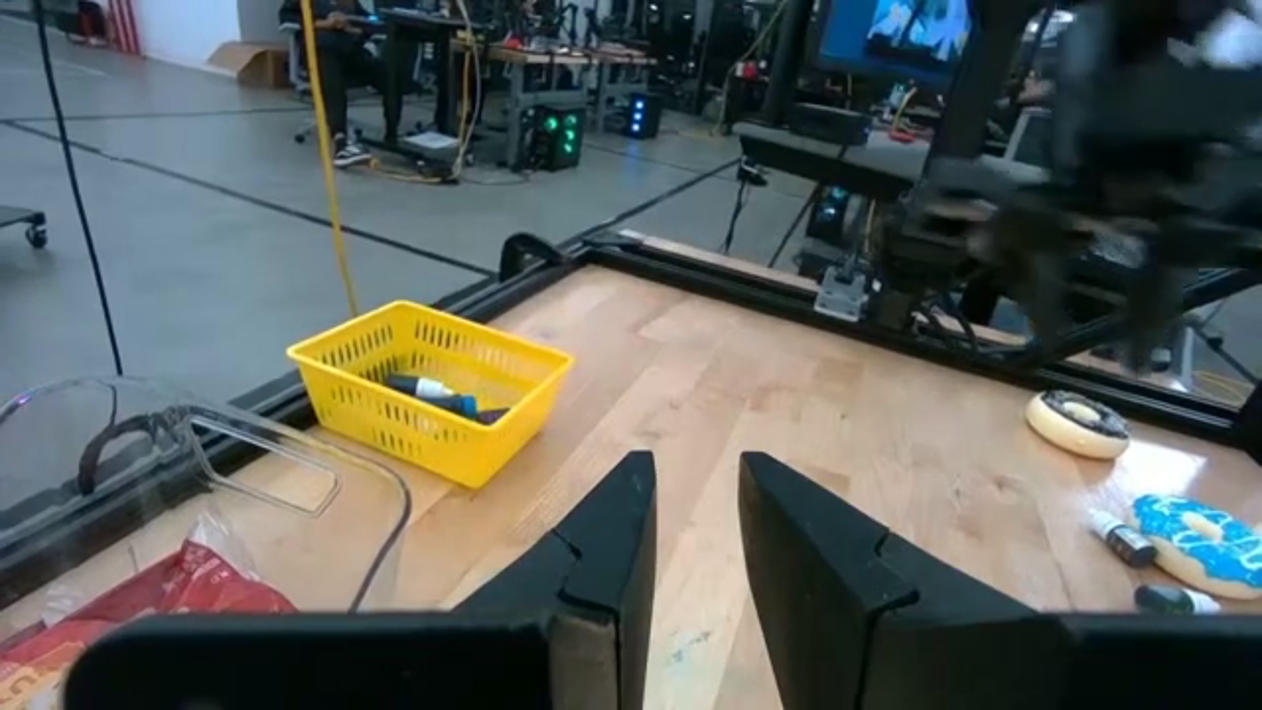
Prompt: Which direction, right or left, would a camera pan that heads away from the yellow basket @ (405, 338)?
Response: right

Prompt: Would turning the camera right swing it toward or away from the doughnut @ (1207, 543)?
Response: toward

Prompt: Moving the doughnut away from the photo's centre by pushing: which side is the pusher on, right or left?
Response: left

